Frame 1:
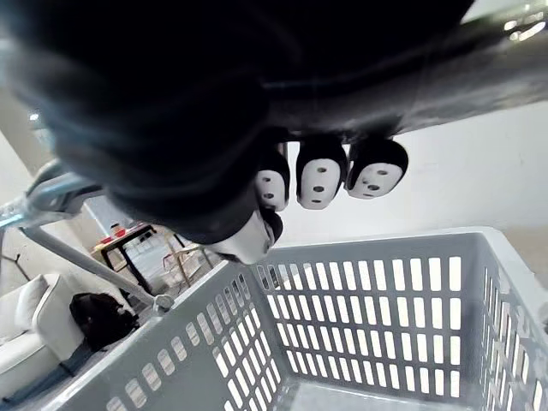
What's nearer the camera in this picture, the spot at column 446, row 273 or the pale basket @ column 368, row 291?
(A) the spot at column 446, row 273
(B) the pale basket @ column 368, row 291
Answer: A
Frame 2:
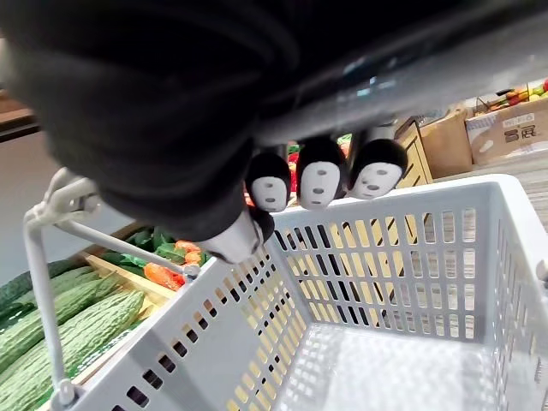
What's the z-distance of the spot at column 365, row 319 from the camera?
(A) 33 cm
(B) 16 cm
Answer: A
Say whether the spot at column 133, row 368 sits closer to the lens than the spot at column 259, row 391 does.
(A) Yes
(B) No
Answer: A
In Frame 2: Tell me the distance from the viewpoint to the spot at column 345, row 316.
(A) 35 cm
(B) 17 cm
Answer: A
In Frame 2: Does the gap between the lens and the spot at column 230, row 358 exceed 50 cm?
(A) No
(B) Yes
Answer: A
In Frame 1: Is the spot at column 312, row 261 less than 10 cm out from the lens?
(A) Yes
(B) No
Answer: B
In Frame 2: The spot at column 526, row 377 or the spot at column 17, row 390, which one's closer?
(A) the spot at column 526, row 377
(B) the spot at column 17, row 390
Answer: A
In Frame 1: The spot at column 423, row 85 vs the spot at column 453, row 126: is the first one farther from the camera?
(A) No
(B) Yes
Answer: A
